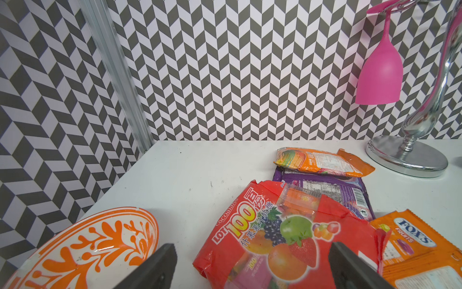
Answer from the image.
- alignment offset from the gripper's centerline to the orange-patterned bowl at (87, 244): left: 18.9 cm; down: 9.1 cm
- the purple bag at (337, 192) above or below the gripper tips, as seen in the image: above
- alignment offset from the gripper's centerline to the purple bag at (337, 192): right: 15.0 cm; down: 8.0 cm
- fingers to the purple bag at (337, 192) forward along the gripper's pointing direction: 14.3 cm
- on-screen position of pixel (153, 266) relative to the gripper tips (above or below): below
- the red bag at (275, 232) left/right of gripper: right
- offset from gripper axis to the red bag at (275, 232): right: 3.5 cm; down: 6.6 cm
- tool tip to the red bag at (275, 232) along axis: 6.2 cm
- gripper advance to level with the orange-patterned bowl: 6.5 cm
